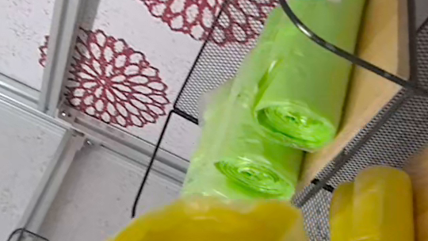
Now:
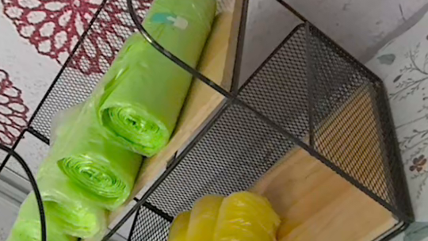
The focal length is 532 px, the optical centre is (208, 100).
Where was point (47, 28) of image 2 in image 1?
[177, 3]
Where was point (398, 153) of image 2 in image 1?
out of view
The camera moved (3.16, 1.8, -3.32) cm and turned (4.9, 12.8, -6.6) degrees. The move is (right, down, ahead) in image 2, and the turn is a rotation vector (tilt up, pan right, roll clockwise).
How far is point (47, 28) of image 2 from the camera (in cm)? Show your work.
Same point in image 1: (177, 3)
Lens distortion: small, but non-square pixels can throw off triangulation
Estimated depth ~ 68.4 cm
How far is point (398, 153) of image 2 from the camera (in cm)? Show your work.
Same point in image 1: out of view, so can't triangulate
Estimated depth ~ 42.9 cm
